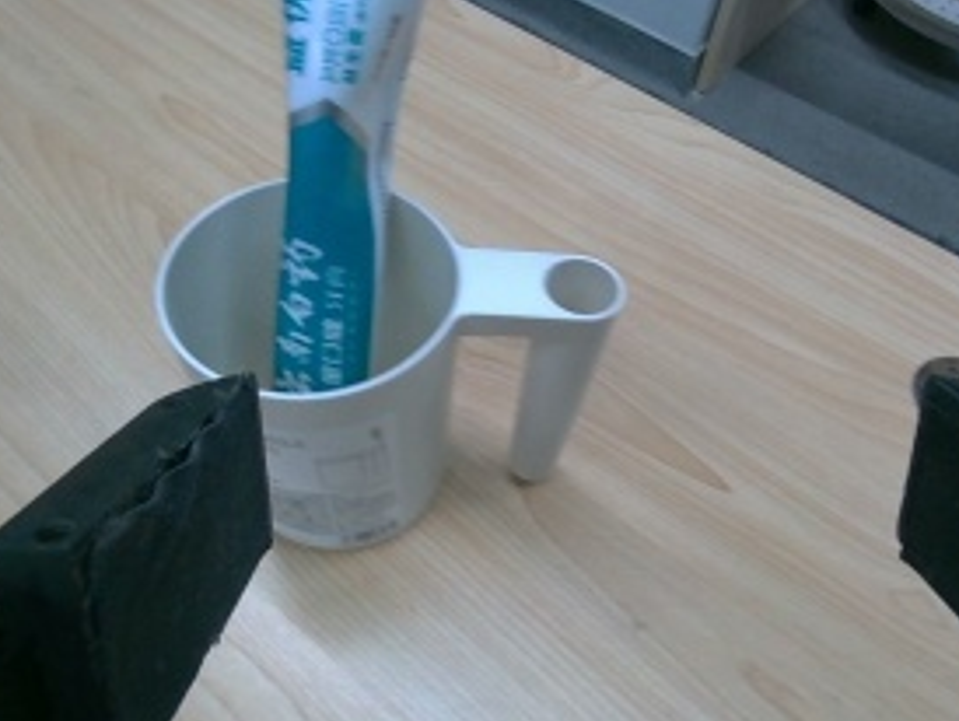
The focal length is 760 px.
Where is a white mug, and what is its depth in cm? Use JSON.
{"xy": [355, 439], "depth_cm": 18.8}
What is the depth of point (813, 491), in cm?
28.3
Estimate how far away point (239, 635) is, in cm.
23.2
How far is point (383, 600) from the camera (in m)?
0.242
